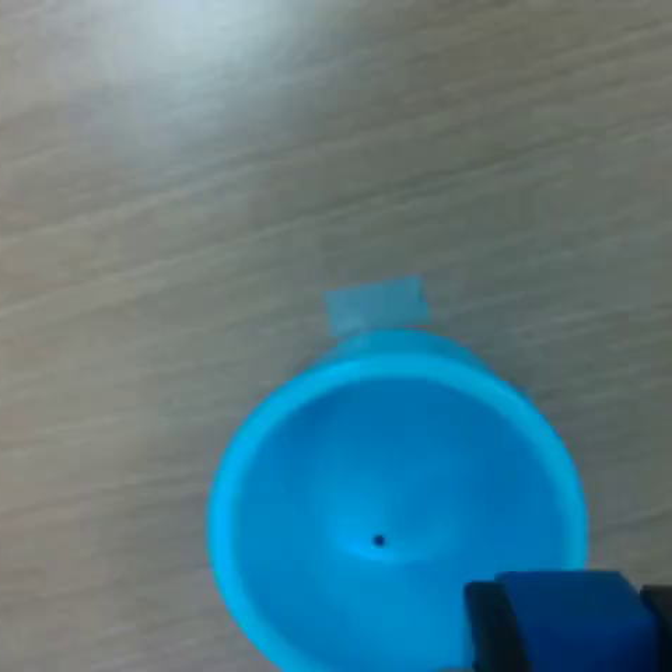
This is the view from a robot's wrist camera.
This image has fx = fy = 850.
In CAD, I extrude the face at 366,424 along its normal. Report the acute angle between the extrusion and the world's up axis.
5°

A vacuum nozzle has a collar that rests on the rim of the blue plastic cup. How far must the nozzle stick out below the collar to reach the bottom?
7.0 cm

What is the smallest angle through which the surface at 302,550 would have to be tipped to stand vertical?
8°

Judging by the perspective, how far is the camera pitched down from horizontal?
77°

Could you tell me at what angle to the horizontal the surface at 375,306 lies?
1°

